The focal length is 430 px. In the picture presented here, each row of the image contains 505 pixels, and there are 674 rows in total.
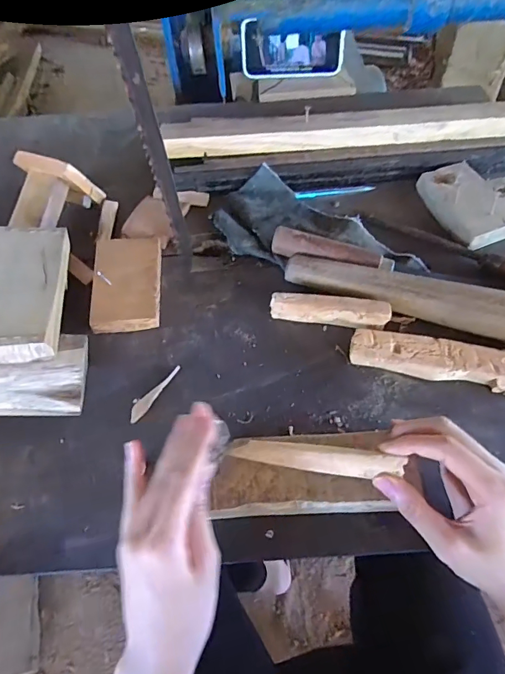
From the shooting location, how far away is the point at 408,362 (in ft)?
1.296

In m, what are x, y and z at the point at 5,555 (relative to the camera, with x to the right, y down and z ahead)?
(-0.191, 0.169, 0.333)

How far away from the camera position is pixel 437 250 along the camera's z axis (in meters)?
0.477

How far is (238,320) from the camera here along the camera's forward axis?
0.447 metres

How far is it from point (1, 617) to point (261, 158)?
1047 mm

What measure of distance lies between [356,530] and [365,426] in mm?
86

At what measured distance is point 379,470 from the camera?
0.303m

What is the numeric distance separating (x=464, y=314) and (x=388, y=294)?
0.235 ft

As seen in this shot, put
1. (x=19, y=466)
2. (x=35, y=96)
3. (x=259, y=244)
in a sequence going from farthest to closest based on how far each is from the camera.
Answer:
(x=35, y=96) > (x=259, y=244) > (x=19, y=466)

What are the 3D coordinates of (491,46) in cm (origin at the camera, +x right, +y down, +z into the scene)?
(57.2, -69.4, 102.8)

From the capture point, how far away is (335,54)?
0.664 m

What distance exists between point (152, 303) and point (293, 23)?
10.56 inches

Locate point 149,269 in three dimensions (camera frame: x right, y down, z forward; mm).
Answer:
(-112, -73, 465)

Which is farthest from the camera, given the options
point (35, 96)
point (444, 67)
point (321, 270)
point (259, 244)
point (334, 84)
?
point (35, 96)

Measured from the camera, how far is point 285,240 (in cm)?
46.7

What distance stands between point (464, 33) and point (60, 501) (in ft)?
4.193

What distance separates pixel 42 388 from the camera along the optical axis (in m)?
0.367

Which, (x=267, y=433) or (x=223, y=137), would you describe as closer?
(x=267, y=433)

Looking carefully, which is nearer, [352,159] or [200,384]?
[200,384]

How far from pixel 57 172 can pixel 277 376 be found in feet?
1.122

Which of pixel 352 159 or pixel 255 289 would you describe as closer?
pixel 255 289

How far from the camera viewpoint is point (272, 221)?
50.3 centimetres

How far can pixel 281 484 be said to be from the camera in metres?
0.327
